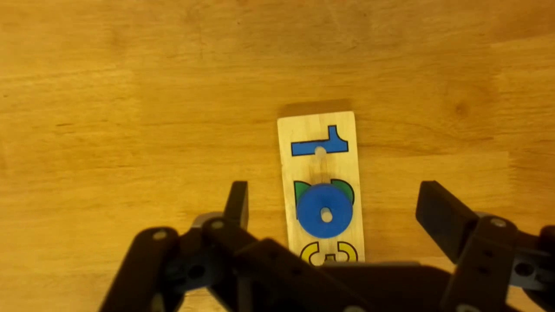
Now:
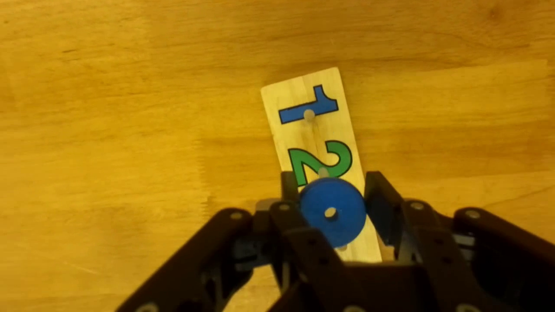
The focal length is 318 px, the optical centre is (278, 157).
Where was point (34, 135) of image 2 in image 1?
[23, 202]
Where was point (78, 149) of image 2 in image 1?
[64, 216]
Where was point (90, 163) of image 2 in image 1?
[75, 230]
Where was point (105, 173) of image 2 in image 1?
[89, 241]
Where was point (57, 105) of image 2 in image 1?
[48, 173]
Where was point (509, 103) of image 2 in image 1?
[475, 189]
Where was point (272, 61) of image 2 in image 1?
[256, 142]
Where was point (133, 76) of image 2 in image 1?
[123, 150]
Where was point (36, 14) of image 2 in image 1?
[35, 89]
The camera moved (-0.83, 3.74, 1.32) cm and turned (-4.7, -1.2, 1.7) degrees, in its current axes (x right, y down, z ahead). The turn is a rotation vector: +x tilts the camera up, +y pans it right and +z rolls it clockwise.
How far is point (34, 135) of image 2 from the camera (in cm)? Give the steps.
Match in image 1: (23, 202)
Lens distortion: small
Without the rotation = (23, 202) rotated by (4.7, 1.2, -1.7) degrees = (37, 182)
Parallax in y = 182 − 135 = 47 px
Pixels from centre = 182 − 157 = 25 px
Depth = (focal length × move down − pixels from centre × move ahead) / parallax = (318 × 3.74 − 25 × 1.32) / 47 = (1189.32 − 33) / 47 = 1156.32 / 47 = 24.6 cm
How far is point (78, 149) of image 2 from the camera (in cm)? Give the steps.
Match in image 1: (64, 216)
Lens distortion: small
Without the rotation = (64, 216) rotated by (4.7, 1.2, -1.7) degrees = (78, 195)
Parallax in y = 195 − 149 = 46 px
Pixels from centre = 195 − 157 = 38 px
Depth = (focal length × move down − pixels from centre × move ahead) / parallax = (318 × 3.74 − 38 × 1.32) / 46 = (1189.32 − 50.16) / 46 = 1139.16 / 46 = 24.8 cm
